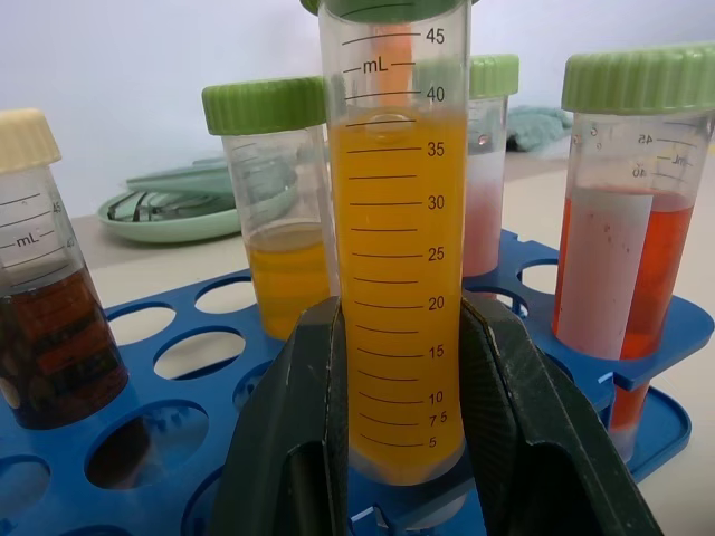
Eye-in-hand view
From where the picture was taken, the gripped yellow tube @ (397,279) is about 3.1 inches away.
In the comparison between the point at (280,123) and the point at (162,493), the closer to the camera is the point at (162,493).
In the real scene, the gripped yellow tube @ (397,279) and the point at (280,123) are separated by 2.5 inches, point to point.
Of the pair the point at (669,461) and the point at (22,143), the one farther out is the point at (669,461).
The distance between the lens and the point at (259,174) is 5.1 inches.
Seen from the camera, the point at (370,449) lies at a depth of 3.7 inches.
